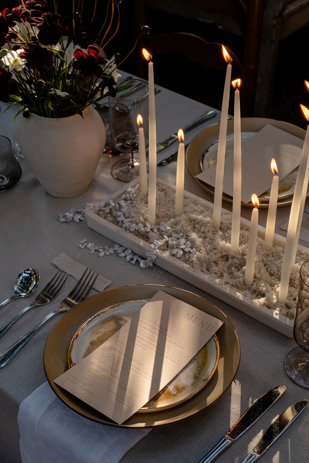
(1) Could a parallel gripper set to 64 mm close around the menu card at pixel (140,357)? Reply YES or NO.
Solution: NO
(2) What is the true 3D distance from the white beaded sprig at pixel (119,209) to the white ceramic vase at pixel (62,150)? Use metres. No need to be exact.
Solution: approx. 0.15 m
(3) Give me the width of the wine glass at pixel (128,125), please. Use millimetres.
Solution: approx. 70 mm
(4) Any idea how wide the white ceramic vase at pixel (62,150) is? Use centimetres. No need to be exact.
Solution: approx. 17 cm
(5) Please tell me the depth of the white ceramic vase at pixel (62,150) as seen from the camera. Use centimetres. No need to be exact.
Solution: approx. 114 cm
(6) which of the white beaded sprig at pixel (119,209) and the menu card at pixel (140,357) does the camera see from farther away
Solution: the white beaded sprig
